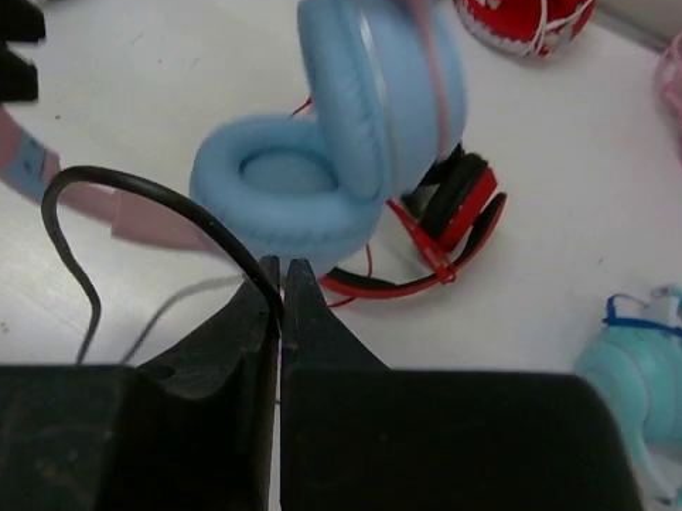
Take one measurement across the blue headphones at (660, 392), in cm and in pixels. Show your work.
Actual size ≈ 16.3 cm
Endpoints: (660, 289), (660, 503)
Size in the image = 503 − 289 = 214 px
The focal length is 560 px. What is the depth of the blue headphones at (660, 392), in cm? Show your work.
Depth = focal length × actual size / size in the image = 560 × 16.3 / 214 = 42.7 cm
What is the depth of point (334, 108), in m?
0.198
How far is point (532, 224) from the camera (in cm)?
52.5
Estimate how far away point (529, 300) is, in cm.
49.2
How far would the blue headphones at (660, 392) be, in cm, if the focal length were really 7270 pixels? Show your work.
Depth = focal length × actual size / size in the image = 7270 × 16.3 / 214 = 553.7 cm
